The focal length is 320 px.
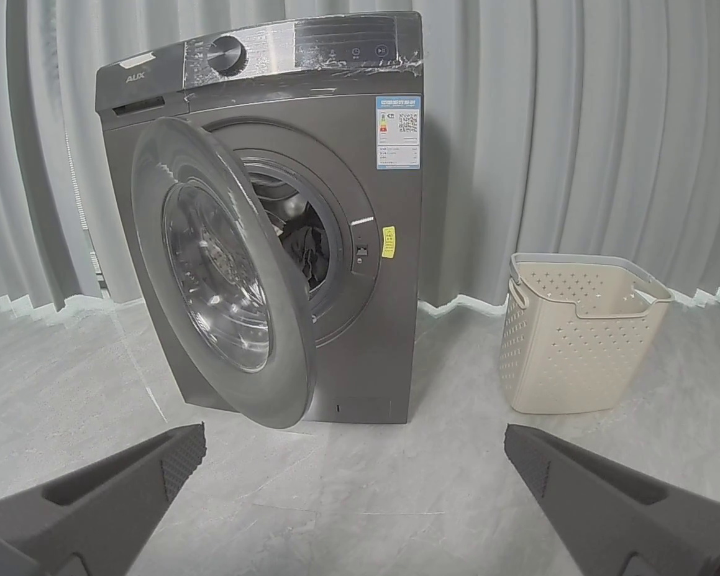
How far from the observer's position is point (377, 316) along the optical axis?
1.999ft

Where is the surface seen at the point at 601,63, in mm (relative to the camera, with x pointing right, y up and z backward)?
(819, 730, -773)

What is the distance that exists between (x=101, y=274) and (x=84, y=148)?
0.578 metres

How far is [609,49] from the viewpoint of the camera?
74.1cm

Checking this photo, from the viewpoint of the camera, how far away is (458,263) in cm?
115.6

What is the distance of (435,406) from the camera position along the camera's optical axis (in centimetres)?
82.4

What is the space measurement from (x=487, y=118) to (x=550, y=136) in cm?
22.8

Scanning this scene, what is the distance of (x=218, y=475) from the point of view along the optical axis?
634 millimetres

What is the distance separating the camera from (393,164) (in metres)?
0.476

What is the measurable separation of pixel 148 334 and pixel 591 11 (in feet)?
6.454

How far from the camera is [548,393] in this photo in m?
0.720

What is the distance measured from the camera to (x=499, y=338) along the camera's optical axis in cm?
107.0

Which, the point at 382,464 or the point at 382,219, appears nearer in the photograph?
the point at 382,219

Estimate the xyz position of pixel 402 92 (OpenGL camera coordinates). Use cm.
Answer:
(6.4, 28.6, -42.4)

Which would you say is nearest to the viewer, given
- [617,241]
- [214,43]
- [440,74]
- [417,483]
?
[214,43]

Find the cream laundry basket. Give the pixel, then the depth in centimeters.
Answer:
(573, 360), 66.4 centimeters

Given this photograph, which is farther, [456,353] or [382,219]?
[456,353]

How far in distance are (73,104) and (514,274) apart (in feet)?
5.340
